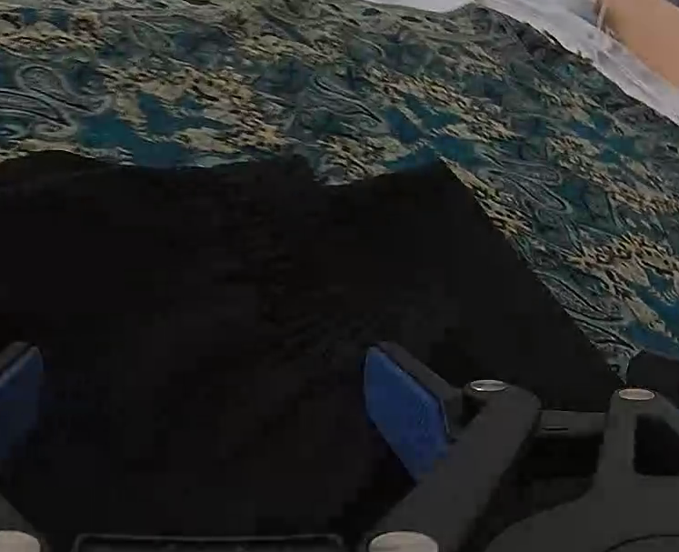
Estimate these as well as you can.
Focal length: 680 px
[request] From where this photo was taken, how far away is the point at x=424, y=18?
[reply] About 29.2 inches.
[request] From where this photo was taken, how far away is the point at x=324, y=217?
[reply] About 13.3 inches.
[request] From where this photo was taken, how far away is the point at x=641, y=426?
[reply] About 3.8 inches.
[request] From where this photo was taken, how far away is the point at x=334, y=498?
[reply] About 8.7 inches.
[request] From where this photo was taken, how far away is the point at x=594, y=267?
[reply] About 16.6 inches.
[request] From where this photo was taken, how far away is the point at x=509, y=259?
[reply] About 14.8 inches.
